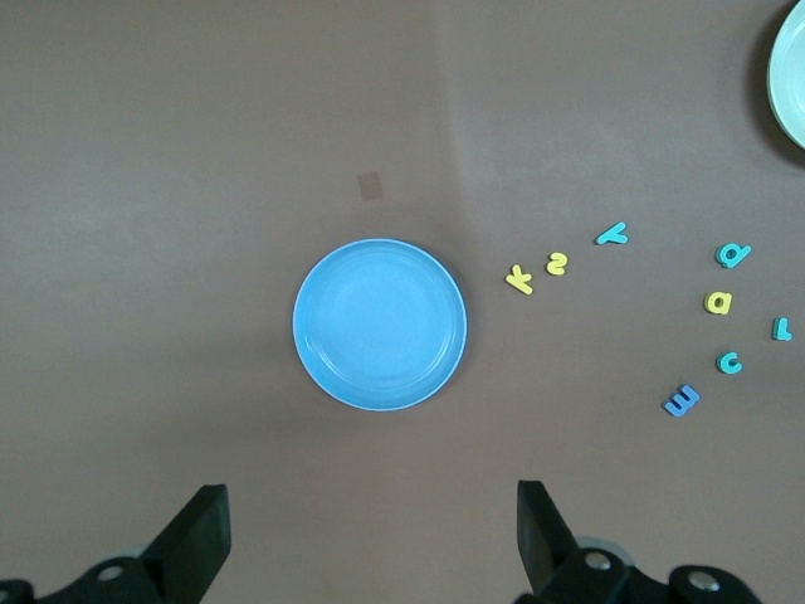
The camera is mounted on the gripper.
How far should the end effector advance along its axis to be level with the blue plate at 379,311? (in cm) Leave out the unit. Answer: 40.8
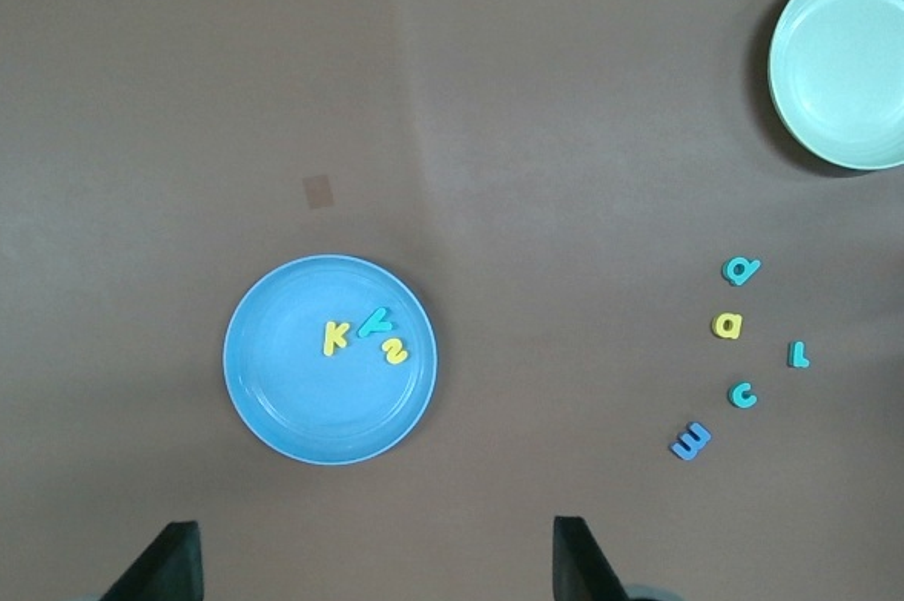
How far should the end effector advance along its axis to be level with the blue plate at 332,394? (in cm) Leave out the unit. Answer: 40.5
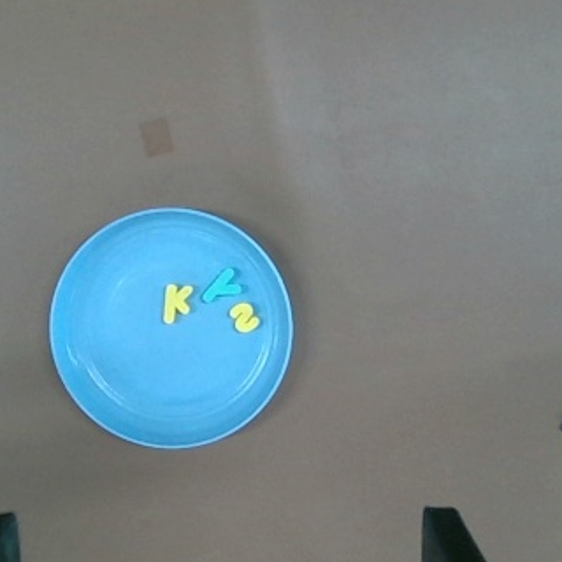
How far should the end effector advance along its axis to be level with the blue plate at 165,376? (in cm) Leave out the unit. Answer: 40.6
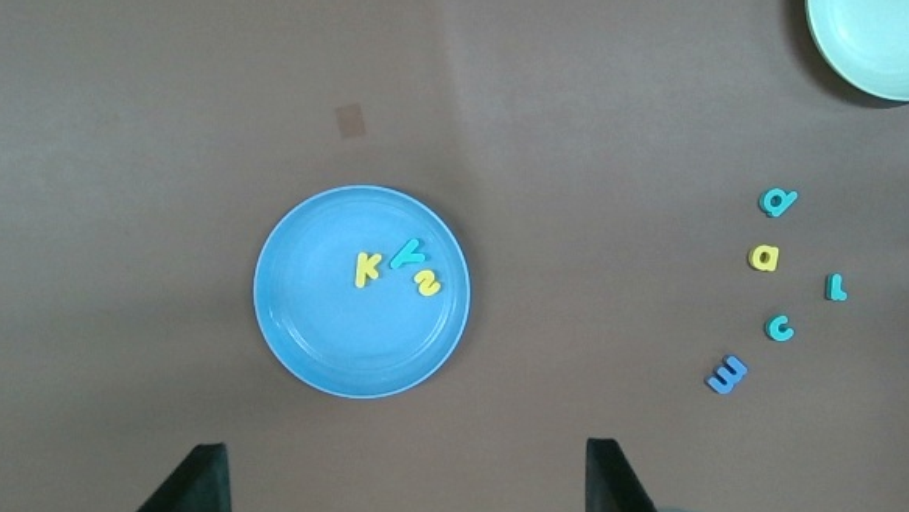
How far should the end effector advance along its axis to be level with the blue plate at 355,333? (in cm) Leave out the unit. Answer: 40.4
